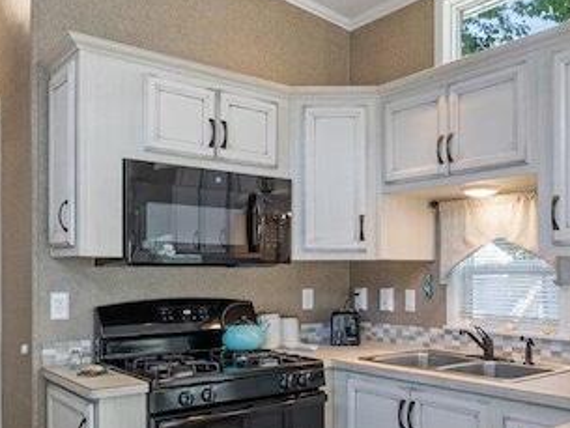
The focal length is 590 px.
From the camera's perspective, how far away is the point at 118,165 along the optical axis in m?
2.56

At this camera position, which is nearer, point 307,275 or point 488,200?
point 488,200

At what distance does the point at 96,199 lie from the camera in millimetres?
2500

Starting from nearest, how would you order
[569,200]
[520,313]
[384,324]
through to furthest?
[569,200] < [520,313] < [384,324]

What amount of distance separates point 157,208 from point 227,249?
1.19ft

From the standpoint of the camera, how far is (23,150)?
114 inches

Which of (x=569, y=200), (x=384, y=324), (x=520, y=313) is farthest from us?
(x=384, y=324)

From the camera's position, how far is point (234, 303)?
10.0 ft

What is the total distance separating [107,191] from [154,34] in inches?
37.3

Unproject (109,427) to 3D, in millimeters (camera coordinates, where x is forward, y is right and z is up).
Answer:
(2107, -605, -749)

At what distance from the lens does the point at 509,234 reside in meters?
2.66

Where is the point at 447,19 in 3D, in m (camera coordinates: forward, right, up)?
(3.21, 0.88, 1.03)

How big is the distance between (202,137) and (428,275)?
133 cm

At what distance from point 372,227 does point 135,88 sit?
1218mm

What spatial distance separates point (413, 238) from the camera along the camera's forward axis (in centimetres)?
301

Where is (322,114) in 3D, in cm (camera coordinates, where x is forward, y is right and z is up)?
(304, 20, 49)

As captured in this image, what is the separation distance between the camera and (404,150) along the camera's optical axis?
2.82 metres

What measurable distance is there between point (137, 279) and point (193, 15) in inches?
53.8

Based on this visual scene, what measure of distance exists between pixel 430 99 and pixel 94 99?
1.40m

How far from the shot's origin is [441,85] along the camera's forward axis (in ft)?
8.65

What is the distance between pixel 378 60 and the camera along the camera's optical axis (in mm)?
3646

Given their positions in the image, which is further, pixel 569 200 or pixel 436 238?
pixel 436 238

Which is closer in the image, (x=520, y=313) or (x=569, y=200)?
(x=569, y=200)
